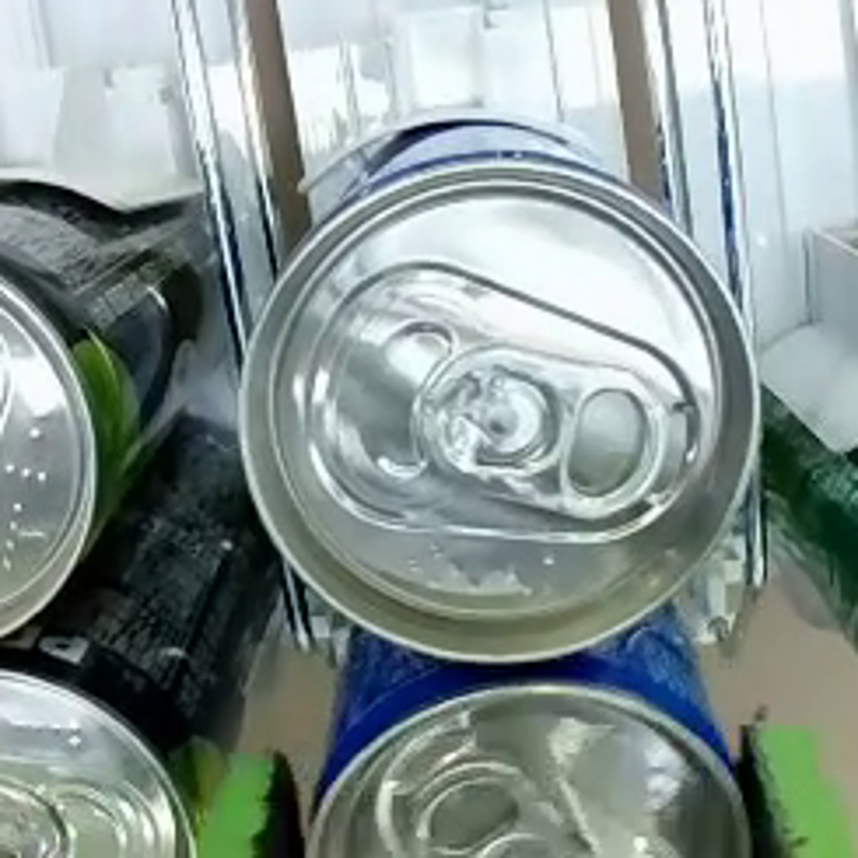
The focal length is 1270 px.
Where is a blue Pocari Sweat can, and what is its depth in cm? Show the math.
Pixel: (527, 828)
Endpoints: (314, 843), (744, 818)
Size in pixels = √((744 - 314)² + (843 - 818)²) = 431 px
Real size ≈ 4.9 cm
Distance from the camera = focal length · real size / size in pixels = 1270 · 4.9 / 431 = 14.4 cm
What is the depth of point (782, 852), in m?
0.126
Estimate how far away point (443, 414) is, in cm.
12.5
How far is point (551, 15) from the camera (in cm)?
23.9
